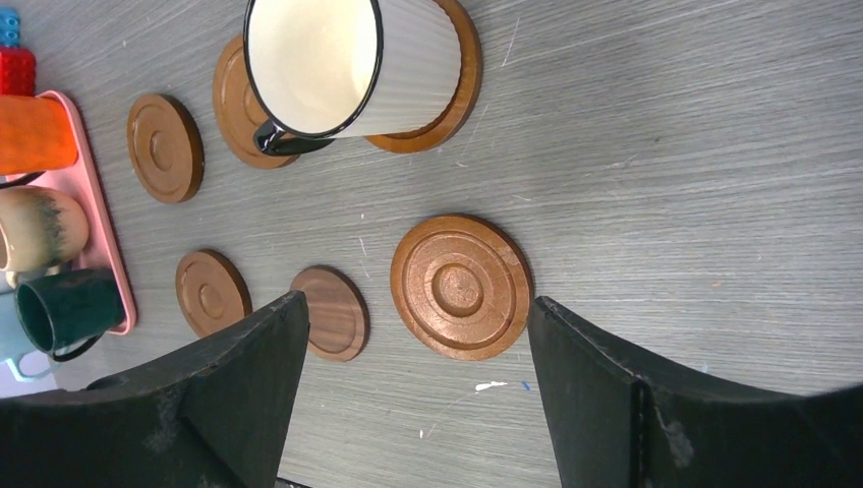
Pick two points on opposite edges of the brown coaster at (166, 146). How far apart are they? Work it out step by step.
True size ≈ 10.9 cm
Edge pixels: (165, 96), (165, 202)
Size in pixels = 202 - 96 = 106 px
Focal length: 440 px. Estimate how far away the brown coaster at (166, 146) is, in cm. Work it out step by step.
Depth = focal length * true size / size in pixels = 440 * 10.9 / 106 = 45.2 cm
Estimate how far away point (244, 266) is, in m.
0.440
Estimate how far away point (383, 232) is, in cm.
34.9
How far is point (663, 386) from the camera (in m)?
0.071
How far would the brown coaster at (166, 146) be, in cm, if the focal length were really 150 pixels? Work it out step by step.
Depth = focal length * true size / size in pixels = 150 * 10.9 / 106 = 15.4 cm
